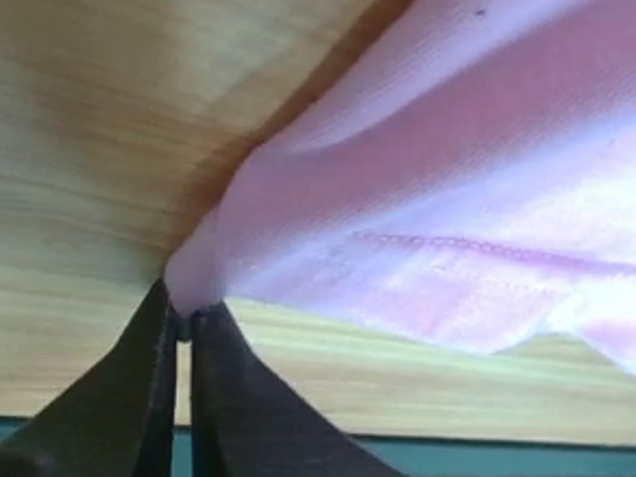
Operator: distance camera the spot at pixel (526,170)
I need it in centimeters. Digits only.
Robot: 12.2
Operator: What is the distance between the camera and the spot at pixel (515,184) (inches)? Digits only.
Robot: 5.0
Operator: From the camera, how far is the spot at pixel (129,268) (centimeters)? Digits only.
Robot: 13.9
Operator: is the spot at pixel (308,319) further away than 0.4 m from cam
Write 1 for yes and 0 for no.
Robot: 0
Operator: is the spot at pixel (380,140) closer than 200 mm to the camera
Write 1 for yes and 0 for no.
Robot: 1
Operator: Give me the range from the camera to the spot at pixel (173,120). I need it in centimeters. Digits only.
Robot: 10.6
